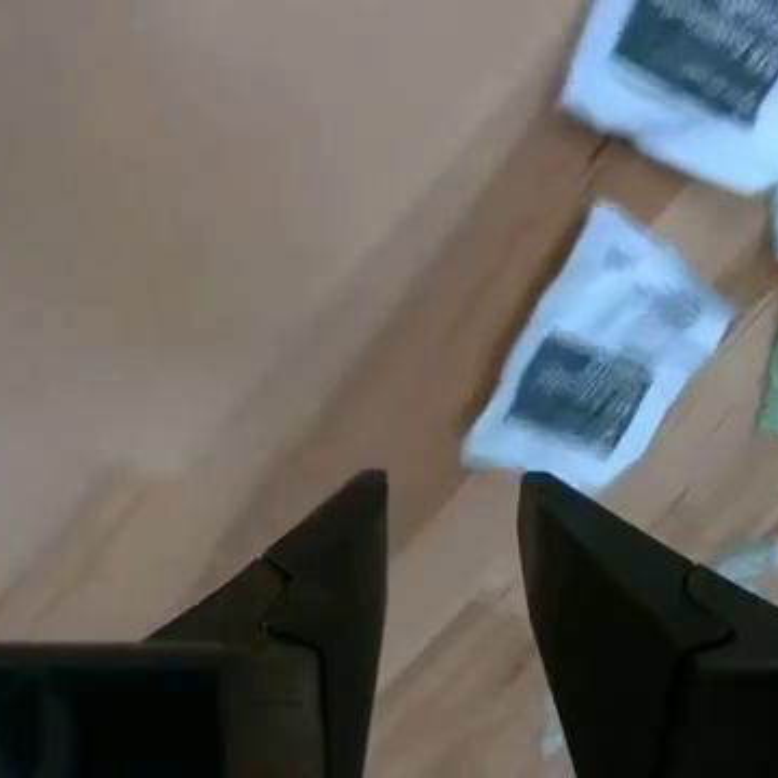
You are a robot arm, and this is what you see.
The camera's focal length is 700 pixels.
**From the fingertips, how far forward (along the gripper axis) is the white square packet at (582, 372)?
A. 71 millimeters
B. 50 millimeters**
B

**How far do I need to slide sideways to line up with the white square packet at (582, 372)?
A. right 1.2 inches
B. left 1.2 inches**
A

